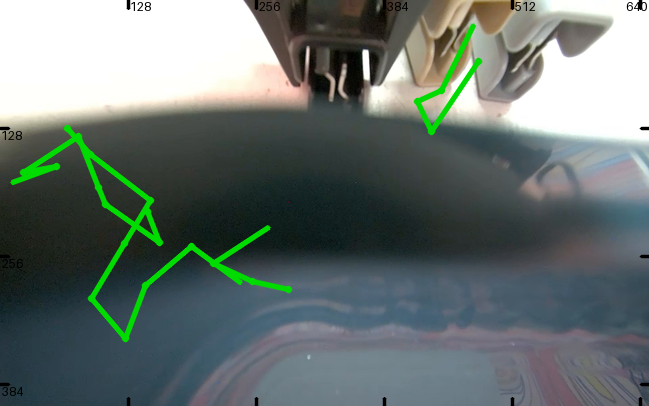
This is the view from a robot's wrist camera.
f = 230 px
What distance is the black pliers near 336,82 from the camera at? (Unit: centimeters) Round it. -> around 9 centimeters
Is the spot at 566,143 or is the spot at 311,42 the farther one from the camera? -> the spot at 566,143
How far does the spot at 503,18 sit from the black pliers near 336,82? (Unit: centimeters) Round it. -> around 6 centimeters
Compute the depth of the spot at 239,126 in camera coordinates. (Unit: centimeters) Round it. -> around 9 centimeters
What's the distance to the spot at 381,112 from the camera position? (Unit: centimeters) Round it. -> around 10 centimeters
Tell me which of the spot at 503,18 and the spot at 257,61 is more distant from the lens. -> the spot at 257,61
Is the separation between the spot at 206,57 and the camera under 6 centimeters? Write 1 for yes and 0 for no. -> 0
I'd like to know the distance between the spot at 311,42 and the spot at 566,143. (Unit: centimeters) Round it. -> around 12 centimeters
